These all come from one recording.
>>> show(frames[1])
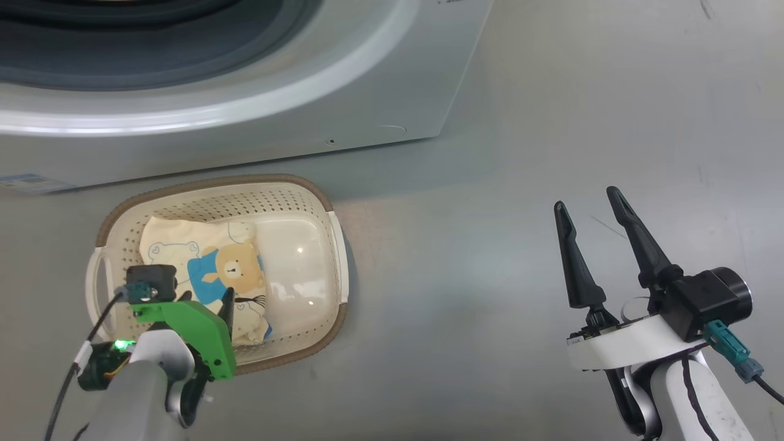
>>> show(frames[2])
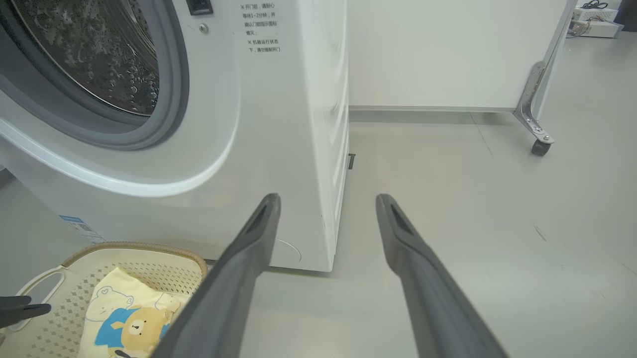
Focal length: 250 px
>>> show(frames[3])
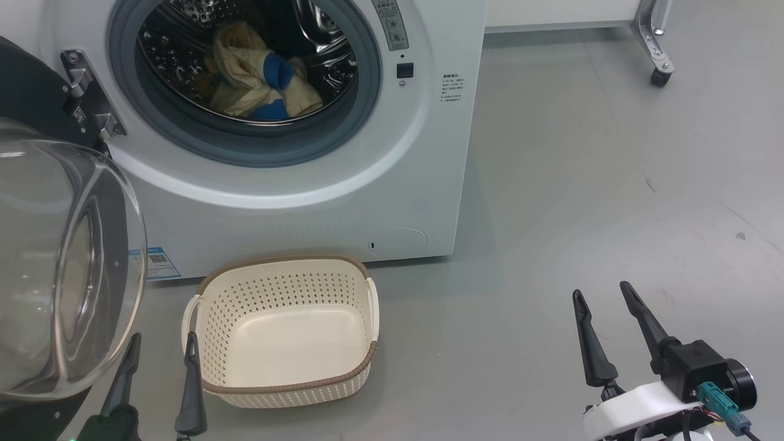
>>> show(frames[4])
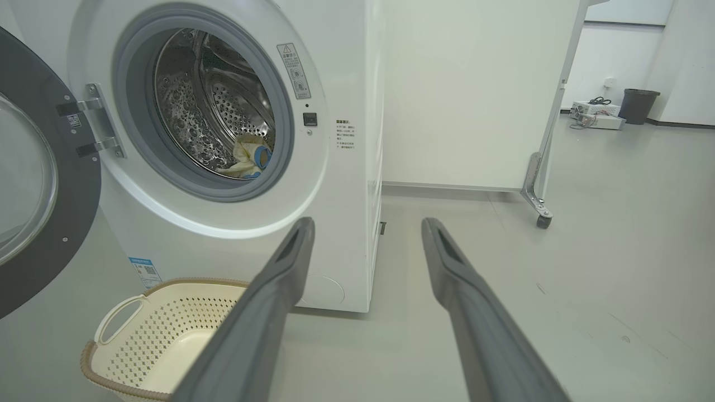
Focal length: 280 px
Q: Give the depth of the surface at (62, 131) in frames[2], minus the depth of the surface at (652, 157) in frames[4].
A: -133.6 cm
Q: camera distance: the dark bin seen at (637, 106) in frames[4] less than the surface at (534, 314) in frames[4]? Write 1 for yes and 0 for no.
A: 0
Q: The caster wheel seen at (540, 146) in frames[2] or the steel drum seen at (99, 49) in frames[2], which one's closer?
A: the steel drum
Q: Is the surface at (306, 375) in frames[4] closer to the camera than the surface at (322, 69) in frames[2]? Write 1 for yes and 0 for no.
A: 0
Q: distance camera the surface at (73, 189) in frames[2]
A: about 40.1 cm
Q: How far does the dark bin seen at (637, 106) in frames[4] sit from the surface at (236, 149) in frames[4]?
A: about 373.0 cm
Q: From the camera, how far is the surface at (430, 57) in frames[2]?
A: about 74.6 cm
